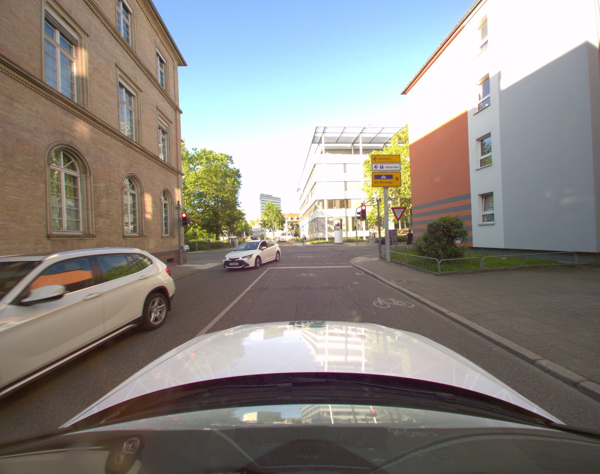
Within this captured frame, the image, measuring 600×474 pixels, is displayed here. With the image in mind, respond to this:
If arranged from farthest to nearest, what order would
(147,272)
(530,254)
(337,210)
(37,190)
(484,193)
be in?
(337,210), (484,193), (530,254), (37,190), (147,272)

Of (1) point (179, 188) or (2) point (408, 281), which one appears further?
(1) point (179, 188)

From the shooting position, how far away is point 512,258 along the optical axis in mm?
8425

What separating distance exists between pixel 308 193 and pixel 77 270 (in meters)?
58.7

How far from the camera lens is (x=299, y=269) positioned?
1043 cm

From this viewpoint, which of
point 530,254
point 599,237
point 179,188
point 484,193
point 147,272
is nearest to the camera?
point 147,272

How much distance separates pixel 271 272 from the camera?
971 cm

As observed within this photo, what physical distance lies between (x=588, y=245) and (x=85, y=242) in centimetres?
1669

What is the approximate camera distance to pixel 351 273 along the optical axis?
366 inches

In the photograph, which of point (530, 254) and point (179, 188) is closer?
point (530, 254)

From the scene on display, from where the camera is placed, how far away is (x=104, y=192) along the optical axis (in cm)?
847

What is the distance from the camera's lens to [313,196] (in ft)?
167

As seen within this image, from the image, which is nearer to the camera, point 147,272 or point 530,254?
point 147,272

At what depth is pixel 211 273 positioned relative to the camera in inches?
426

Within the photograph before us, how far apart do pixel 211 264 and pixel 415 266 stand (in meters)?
12.0

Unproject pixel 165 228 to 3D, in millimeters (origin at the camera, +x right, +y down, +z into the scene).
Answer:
(-8422, -434, 13653)

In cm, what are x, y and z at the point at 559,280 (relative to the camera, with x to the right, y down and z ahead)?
(662, 115, 582)

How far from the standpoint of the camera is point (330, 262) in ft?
42.3

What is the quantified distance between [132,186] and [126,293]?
9546 millimetres

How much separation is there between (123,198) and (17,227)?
4.00 m

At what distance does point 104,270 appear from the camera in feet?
11.6

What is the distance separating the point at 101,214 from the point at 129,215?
6.48 feet

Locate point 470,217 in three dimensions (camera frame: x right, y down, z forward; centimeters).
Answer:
(882, -97, 1191)
